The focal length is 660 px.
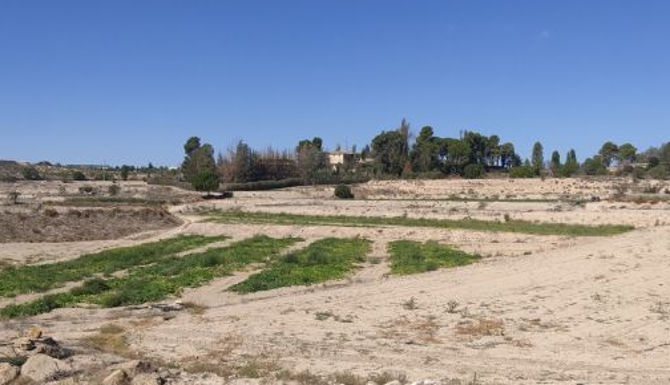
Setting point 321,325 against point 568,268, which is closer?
point 321,325

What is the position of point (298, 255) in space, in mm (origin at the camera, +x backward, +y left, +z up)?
(-31787, 1755, -3034)

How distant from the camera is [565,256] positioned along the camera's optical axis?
92.5 feet

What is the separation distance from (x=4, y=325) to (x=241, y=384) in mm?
9119

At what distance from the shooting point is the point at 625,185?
75177 mm

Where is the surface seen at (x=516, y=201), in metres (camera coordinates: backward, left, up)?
(-63.82, -17.42, -0.84)

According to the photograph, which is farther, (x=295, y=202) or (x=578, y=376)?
(x=295, y=202)

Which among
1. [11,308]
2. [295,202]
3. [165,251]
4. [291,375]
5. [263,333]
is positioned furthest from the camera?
[295,202]

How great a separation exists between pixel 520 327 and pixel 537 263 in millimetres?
10951

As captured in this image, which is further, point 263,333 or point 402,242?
point 402,242

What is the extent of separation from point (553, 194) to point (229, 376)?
67.1 metres

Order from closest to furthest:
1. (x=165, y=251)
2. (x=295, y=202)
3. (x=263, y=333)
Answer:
(x=263, y=333), (x=165, y=251), (x=295, y=202)

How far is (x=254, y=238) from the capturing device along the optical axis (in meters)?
42.3

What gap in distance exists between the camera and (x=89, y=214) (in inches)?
2143

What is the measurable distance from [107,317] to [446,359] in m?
9.84

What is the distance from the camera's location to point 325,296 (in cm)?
2129

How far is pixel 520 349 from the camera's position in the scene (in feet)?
47.8

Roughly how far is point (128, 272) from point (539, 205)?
126ft

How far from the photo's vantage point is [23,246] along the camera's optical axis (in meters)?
42.5

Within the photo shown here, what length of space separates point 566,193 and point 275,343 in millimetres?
66171

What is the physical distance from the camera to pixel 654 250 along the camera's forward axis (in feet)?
93.1

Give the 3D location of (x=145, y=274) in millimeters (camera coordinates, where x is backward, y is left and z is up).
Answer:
(-27856, 7974, -3445)

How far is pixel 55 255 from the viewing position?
1488 inches
